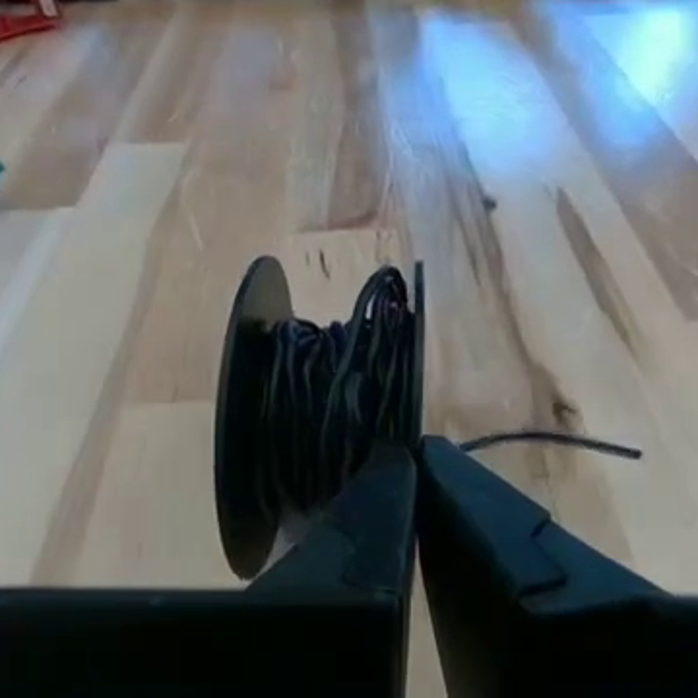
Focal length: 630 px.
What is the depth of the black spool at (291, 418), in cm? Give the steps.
Real size ≈ 3.8 cm
Endpoints: (215, 416), (419, 423)
Apparent size = √((419 - 215)² + (423 - 416)²) = 204 px
Distance = focal length × real size / apparent size = 630 × 3.8 / 204 = 11.7 cm
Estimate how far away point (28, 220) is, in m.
0.255
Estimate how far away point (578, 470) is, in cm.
16.3
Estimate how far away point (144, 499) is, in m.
0.162
